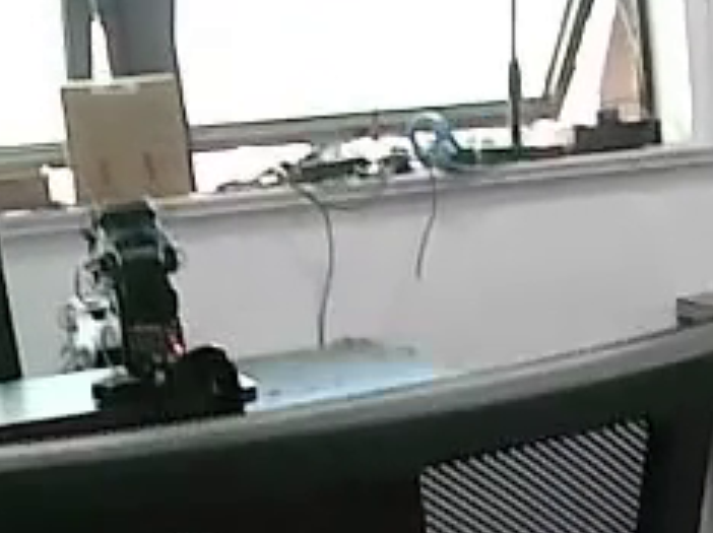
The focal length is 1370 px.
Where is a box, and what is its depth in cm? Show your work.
Position in the image: (123, 123)
Edge pixels: (69, 145), (187, 133)
Span in pixels = √((187 - 69)² + (145 - 133)²) = 119 px
Physical span ≈ 15.5 cm
Distance = focal length × physical span / span in pixels = 1370 × 15.5 / 119 = 178.4 cm
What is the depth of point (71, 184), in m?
1.851
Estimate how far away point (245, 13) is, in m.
1.991
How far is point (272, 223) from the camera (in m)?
1.910
